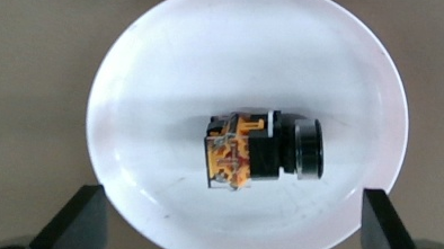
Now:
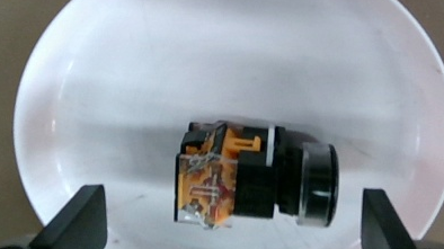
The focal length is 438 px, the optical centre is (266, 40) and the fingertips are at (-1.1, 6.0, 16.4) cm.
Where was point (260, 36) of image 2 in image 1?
[255, 47]
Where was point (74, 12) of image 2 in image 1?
[120, 48]
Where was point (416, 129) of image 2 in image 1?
[378, 101]
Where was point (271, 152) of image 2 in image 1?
[271, 127]
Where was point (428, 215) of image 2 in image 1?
[396, 166]
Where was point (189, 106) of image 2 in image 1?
[209, 103]
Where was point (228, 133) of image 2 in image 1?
[239, 120]
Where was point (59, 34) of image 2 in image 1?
[110, 65]
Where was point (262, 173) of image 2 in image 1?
[266, 143]
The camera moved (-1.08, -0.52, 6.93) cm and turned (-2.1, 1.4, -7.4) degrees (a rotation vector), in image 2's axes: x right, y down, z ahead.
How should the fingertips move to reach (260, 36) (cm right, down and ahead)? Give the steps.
Same point in image 1: (255, 47)
Lens distortion: small, but there's too little parallax to triangulate reliably
Depth by eye ≈ 18.4 cm
Right of the camera = (x - centre x) × depth / focal length = (260 - 266) × 18.4 / 438 = -0.3 cm
Down from the camera = (y - centre y) × depth / focal length = (36 - 40) × 18.4 / 438 = -0.2 cm
Offset = (right, down, depth) - fingertips = (-0.3, -0.2, 18.4) - (-1.1, 6.0, 16.4) = (0.8, -6.2, 2.0) cm
Between the fingers? no
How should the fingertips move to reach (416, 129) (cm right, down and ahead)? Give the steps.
Same point in image 1: (378, 101)
Lens distortion: small
Corrected for the turn = (378, 101) rotated by (2.1, -1.4, 7.4) degrees = (359, 98)
Shift in x = 359 - 416 = -57 px
Pixels from centre = 359 - 266 = 93 px
Depth = (focal length × move right - pixels from centre × move ahead) / shift = (438 × (-1.08) - 93 × 6.93) / (-57) = (-473.04 - 644.49) / (-57) = -1117.53 / (-57) = 19.6 cm
Right of the camera = (x - centre x) × depth / focal length = (416 - 266) × 19.6 / 438 = 6.7 cm
Down from the camera = (y - centre y) × depth / focal length = (129 - 40) × 19.6 / 438 = 4.0 cm
Offset = (right, down, depth) - fingertips = (6.7, 4.0, 19.6) - (-1.1, 6.0, 16.4) = (7.8, -2.0, 3.2) cm
Between the fingers? no
